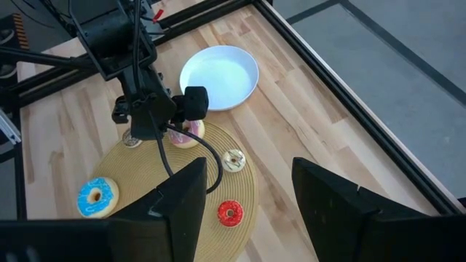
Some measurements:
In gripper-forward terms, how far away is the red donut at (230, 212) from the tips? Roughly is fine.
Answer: Approx. 27 centimetres.
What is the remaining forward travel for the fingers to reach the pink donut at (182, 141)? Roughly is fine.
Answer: 37 centimetres more.
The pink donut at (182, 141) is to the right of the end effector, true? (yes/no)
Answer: no
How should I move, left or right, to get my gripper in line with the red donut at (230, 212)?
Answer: Left.
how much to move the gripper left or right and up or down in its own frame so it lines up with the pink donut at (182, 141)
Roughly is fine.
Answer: Shift 12 centimetres to the left and 15 centimetres down.
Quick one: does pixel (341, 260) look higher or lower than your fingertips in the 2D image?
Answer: Pixel (341, 260) is lower in the 2D image.
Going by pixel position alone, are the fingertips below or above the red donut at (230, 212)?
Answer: In the picture, the fingertips are above the red donut at (230, 212).
